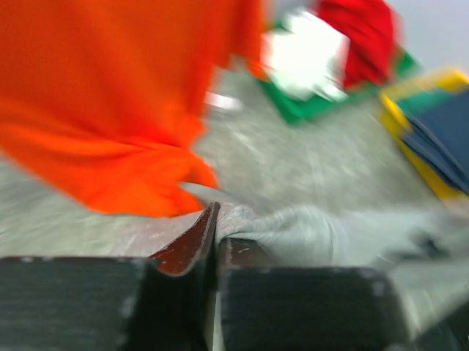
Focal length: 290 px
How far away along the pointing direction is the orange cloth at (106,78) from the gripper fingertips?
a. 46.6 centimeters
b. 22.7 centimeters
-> b
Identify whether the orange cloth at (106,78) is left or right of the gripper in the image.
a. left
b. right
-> a
